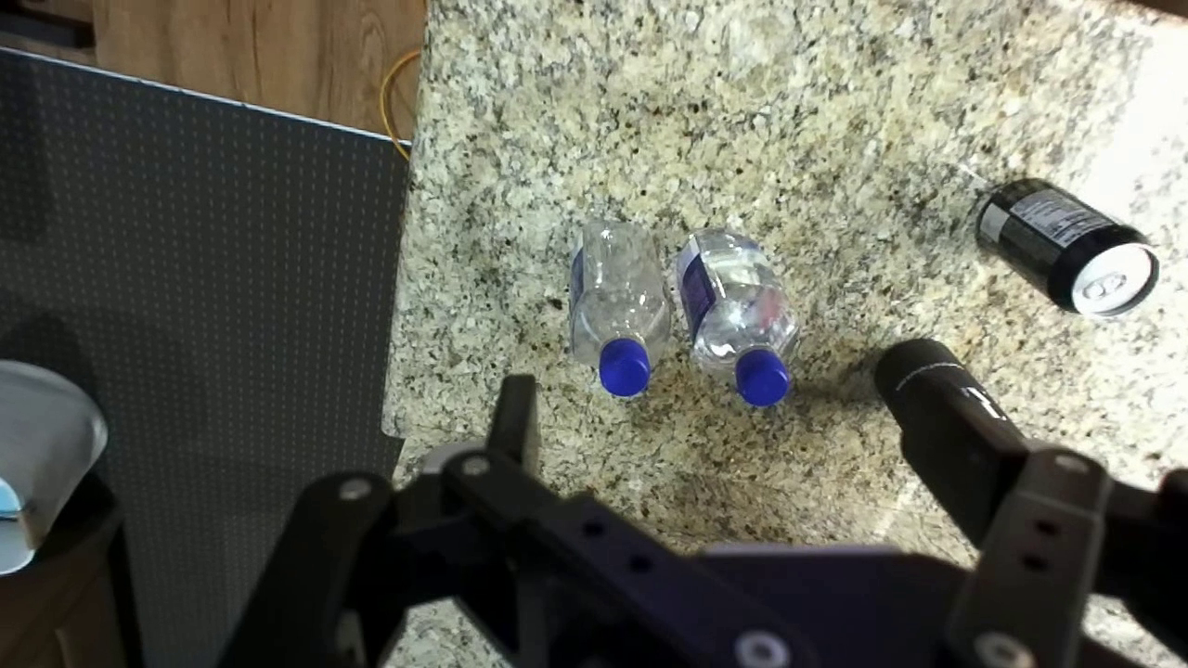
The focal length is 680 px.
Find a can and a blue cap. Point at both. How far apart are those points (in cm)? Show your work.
Can: pixel (1082, 256), depth ≈ 43.6 cm
Blue cap: pixel (625, 372), depth ≈ 40.0 cm
Difference across the image ≈ 30.3 cm
Depth difference = 43.6 − 40.0 = 3.6 cm
Distance = √(difference across the image² + depth difference²) = √(30.3² + 3.6²) = 30.5 cm
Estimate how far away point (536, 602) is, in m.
0.097
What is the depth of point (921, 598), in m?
0.088
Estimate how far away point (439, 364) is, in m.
0.606
